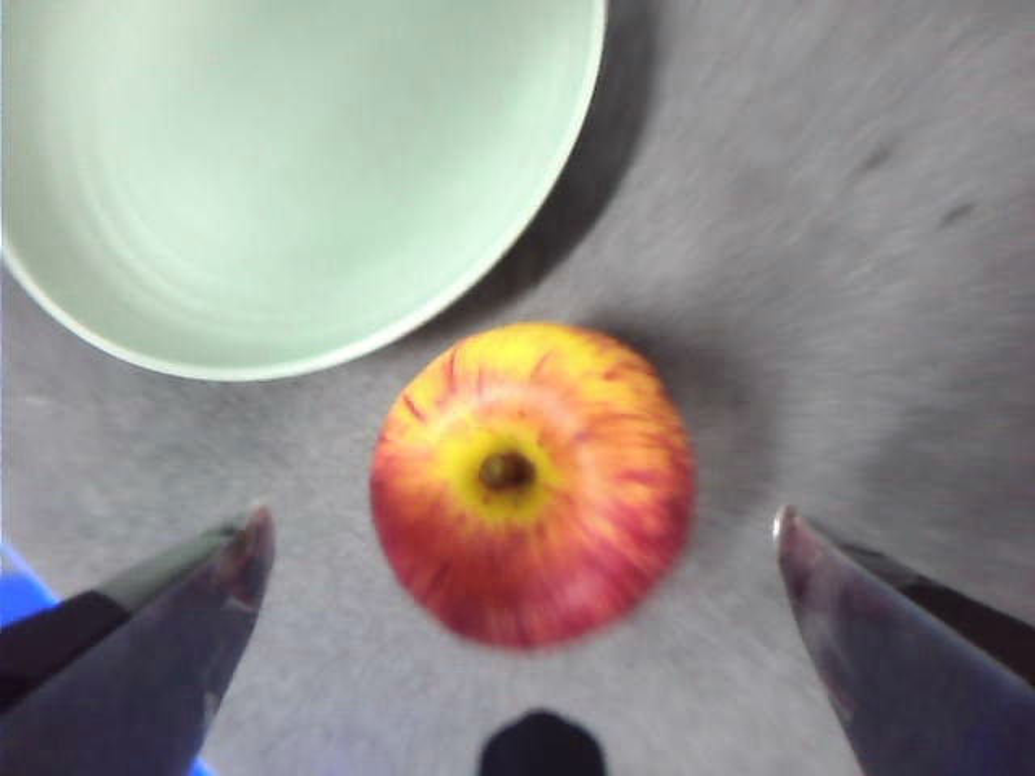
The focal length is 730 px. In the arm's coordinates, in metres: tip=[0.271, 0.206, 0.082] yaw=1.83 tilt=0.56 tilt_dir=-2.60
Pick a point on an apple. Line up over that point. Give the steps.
Apple: at (534, 482)
Going straight down, the gripper lands at: (535, 525)
Error right in the image ≈ 0.000 m
Error up in the image ≈ 0.008 m
Image right, in the arm's axes = (cos(yaw), sin(yaw)) = (cos(1.83), sin(1.83)) = (-0.256, 0.967)
Image up, in the arm's axes = (-sin(yaw), cos(yaw)) = (-0.967, -0.256)
Move = error right * image right + error up * image up = 0.000 * (-0.256, 0.967) + 0.008 * (-0.967, -0.256) = (-0.008, -0.002) m
New position = tip + move = (0.271, 0.206) + (-0.008, -0.002) = (0.263, 0.204) m
Length of the move = sqrt((-0.008)^2 + (-0.002)^2) = 0.008 m
Lined up to begin with (within 0.02 m)? 0.008 < 0.02, so yes
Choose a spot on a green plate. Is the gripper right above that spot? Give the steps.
Green plate: at (293, 162)
Going straight down, the gripper lands at: (535, 525)
Error right in the image ≈ -0.089 m
Error up in the image ≈ 0.110 m
Image right, in the arm's axes = (cos(yaw), sin(yaw)) = (cos(1.83), sin(1.83)) = (-0.256, 0.967)
Image up, in the arm's axes = (-sin(yaw), cos(yaw)) = (-0.967, -0.256)
Move = error right * image right + error up * image up = -0.089 * (-0.256, 0.967) + 0.110 * (-0.967, -0.256) = (-0.084, -0.114) m
New position = tip + move = (0.271, 0.206) + (-0.084, -0.114) = (0.187, 0.092) m
Length of the move = sqrt((-0.084)^2 + (-0.114)^2) = 0.142 m
Lined up (within 0.02 m)? 0.142 >= 0.02, so no
